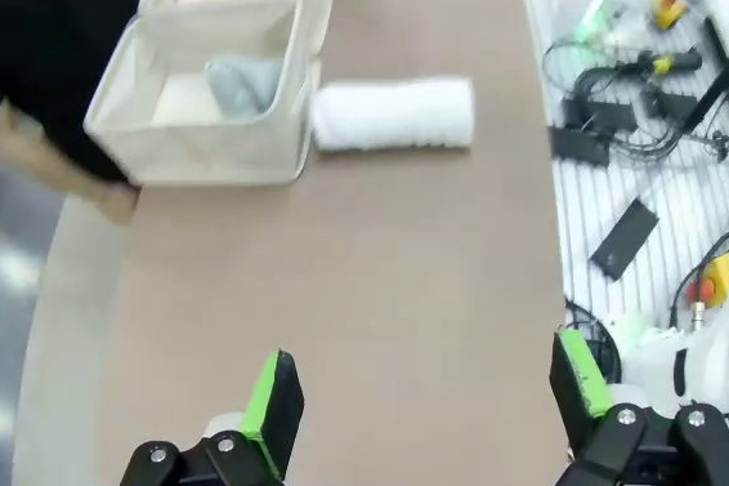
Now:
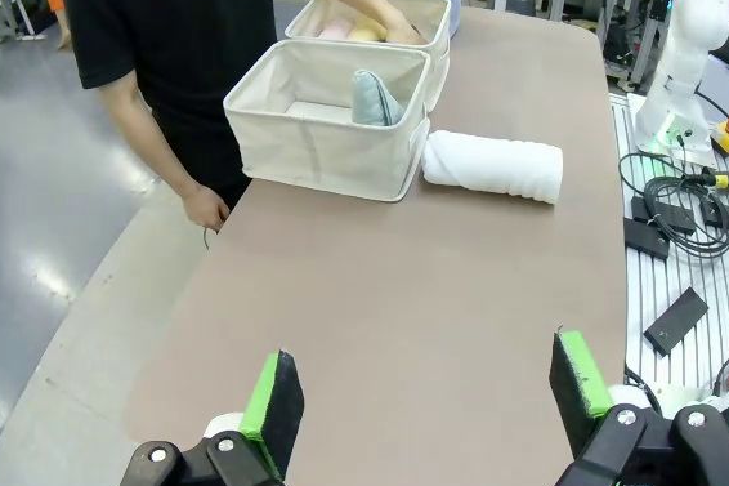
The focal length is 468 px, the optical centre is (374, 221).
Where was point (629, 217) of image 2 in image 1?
[559, 125]
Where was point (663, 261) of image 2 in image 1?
[604, 169]
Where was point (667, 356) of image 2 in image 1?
[619, 281]
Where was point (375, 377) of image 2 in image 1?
[308, 385]
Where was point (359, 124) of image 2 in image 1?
[230, 118]
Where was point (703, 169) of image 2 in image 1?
[639, 54]
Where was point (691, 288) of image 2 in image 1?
[637, 197]
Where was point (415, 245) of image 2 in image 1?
[322, 227]
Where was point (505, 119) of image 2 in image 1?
[404, 44]
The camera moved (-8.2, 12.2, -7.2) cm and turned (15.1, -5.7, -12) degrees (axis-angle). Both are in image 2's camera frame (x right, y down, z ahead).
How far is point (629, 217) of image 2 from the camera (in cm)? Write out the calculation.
Match in image 1: (559, 125)
Lens distortion: too large to triangulate
Depth ≈ 84.9 cm
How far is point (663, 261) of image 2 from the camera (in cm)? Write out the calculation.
Match in image 1: (604, 169)
Lens distortion: too large to triangulate
Depth ≈ 78.2 cm
